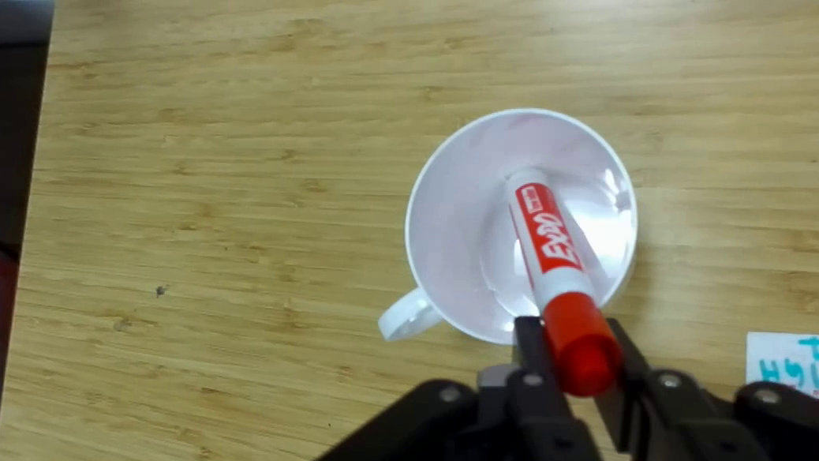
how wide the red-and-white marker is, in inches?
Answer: 0.7
